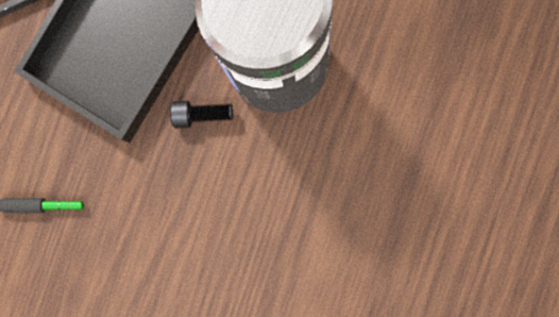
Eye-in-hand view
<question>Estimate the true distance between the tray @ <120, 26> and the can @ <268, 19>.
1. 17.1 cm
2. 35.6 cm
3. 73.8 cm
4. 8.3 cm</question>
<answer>1.</answer>
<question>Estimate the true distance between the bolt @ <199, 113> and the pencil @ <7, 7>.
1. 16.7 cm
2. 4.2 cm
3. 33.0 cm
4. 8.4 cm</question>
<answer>1.</answer>
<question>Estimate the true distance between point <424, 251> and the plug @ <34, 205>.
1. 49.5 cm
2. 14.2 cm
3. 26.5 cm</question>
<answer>3.</answer>
